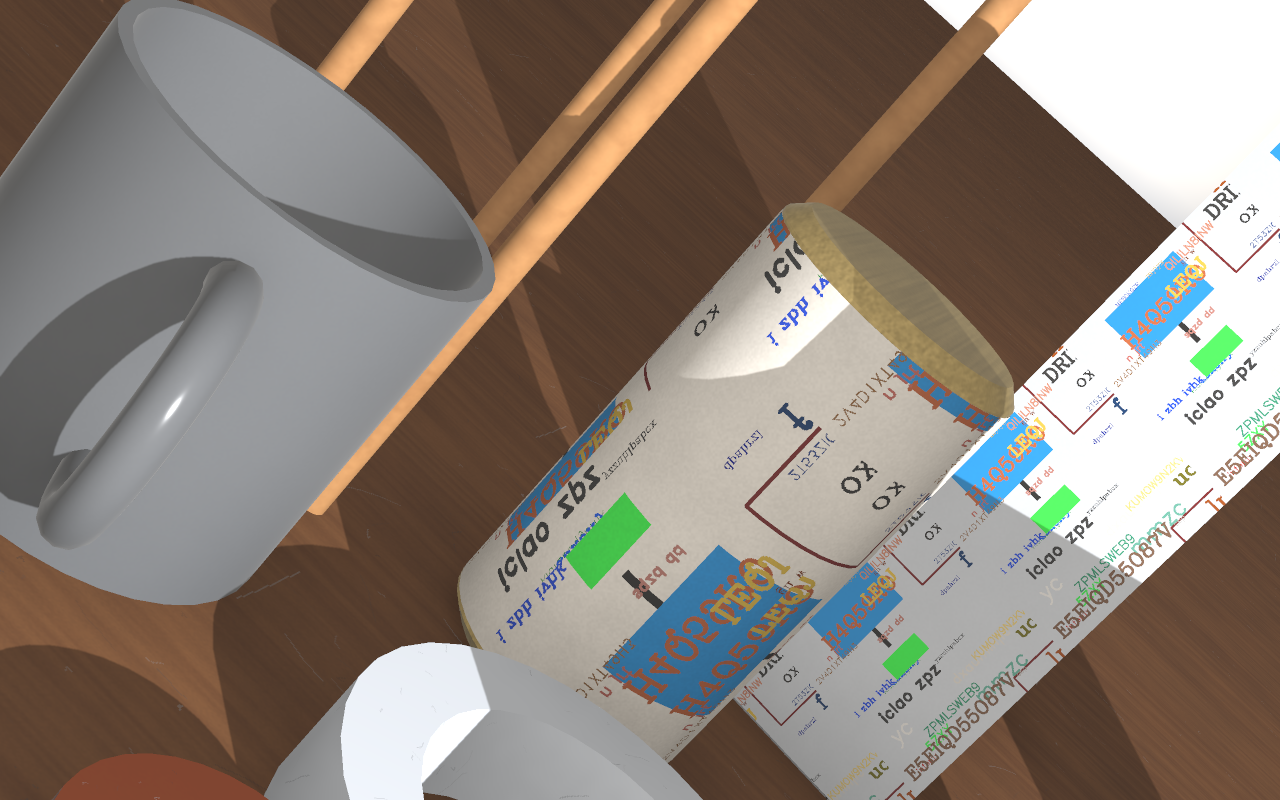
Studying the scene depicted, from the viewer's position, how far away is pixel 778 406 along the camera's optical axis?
36.9 cm

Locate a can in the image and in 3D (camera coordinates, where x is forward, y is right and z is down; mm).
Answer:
(738, 478), at (373, 20, 16)

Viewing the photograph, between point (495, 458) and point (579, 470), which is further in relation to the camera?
point (495, 458)

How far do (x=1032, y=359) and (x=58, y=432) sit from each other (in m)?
1.055

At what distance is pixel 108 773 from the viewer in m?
0.262

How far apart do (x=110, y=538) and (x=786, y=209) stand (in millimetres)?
155

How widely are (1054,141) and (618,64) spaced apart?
11.303 feet

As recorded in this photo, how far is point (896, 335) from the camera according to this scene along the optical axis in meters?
0.361

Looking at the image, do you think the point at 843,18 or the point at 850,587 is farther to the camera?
the point at 843,18

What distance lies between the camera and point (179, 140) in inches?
11.73

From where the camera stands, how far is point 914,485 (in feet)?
1.245

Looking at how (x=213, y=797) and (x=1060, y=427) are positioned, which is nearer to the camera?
(x=213, y=797)

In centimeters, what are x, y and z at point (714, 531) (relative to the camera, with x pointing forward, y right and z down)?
(37.7, 1.5, 2.7)

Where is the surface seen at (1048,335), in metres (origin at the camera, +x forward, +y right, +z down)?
(1.450, 0.326, -0.051)

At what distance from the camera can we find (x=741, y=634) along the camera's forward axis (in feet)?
1.276

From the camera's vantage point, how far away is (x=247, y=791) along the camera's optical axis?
281 millimetres

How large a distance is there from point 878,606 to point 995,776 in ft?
0.458

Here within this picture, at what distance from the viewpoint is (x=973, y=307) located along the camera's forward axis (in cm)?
129.3
